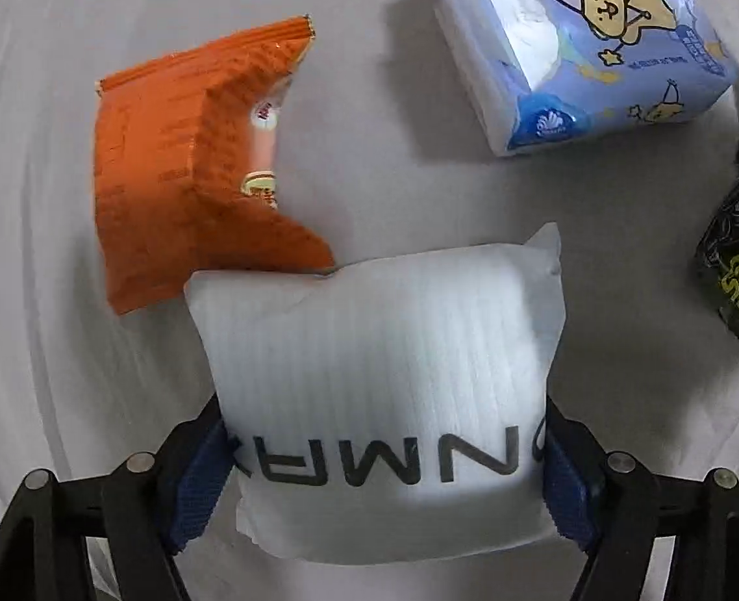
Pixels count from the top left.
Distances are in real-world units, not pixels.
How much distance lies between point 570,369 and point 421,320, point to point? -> Approx. 5.8cm
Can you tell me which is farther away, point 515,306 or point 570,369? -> Point 570,369
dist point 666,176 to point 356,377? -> Approx. 11.5cm
